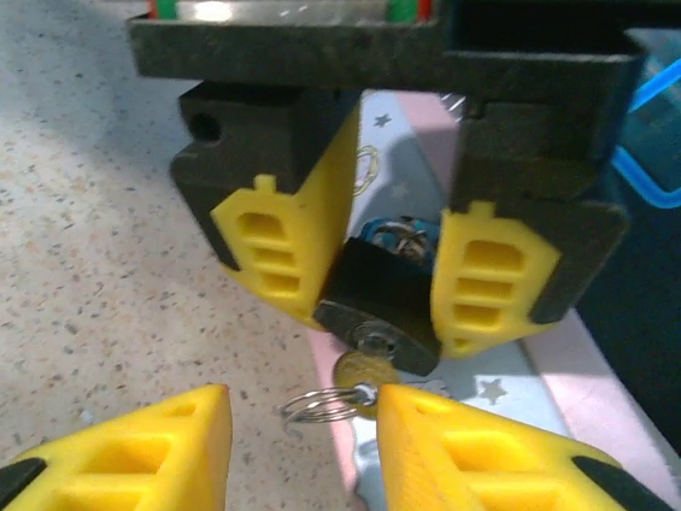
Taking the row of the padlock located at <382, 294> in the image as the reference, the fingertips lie below it.
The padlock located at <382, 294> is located 37 millimeters from the end effector's fingertips.
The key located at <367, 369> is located 24 millimeters from the end effector's fingertips.
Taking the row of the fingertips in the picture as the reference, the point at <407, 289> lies above it.
